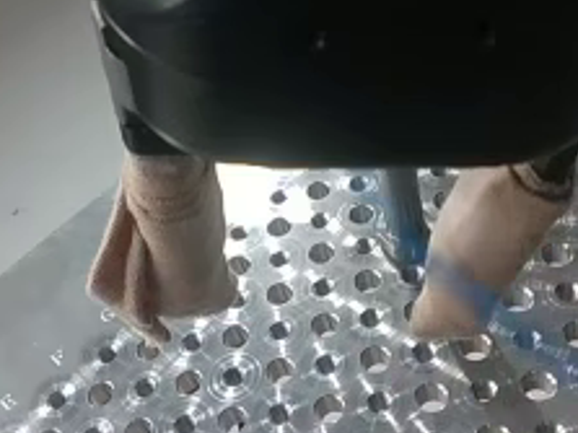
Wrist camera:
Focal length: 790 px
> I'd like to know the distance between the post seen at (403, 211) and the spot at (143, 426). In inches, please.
3.9 in
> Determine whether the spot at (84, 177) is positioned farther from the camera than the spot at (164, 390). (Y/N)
Y
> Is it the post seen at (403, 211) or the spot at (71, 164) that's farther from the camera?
The spot at (71, 164)
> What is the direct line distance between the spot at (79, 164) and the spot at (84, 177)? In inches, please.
1.6 in
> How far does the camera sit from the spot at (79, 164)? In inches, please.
55.0 in
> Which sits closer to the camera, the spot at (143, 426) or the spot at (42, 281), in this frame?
The spot at (143, 426)
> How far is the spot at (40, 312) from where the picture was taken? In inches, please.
10.5 in
